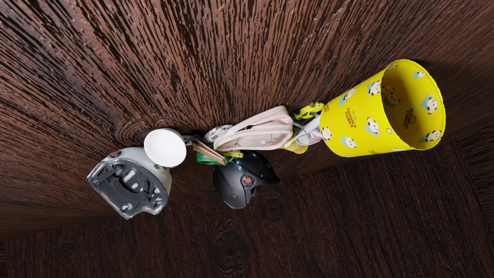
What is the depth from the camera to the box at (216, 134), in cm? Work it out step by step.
Opposite edges: (207, 145), (230, 124)
True size across the line of sight ~ 9.8 cm
Apparent size = sqrt((230 - 207)**2 + (145 - 124)**2) = 31 px
Focal length ~ 350 px
Distance = focal length * true size / apparent size = 350 * 9.8 / 31 = 110.6 cm
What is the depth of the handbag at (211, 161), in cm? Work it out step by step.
Opposite edges: (196, 155), (231, 160)
True size across the line of sight ~ 12.5 cm
Apparent size = sqrt((231 - 196)**2 + (160 - 155)**2) = 35 px
Distance = focal length * true size / apparent size = 350 * 12.5 / 35 = 125.0 cm
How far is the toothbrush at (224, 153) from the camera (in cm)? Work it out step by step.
Opposite edges: (194, 150), (243, 154)
True size across the line of sight ~ 15.7 cm
Apparent size = sqrt((243 - 194)**2 + (154 - 150)**2) = 49 px
Distance = focal length * true size / apparent size = 350 * 15.7 / 49 = 112.1 cm
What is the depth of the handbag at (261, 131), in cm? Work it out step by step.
Opposite edges: (215, 149), (292, 118)
True size across the line of sight ~ 24.8 cm
Apparent size = sqrt((292 - 215)**2 + (149 - 118)**2) = 83 px
Distance = focal length * true size / apparent size = 350 * 24.8 / 83 = 104.6 cm
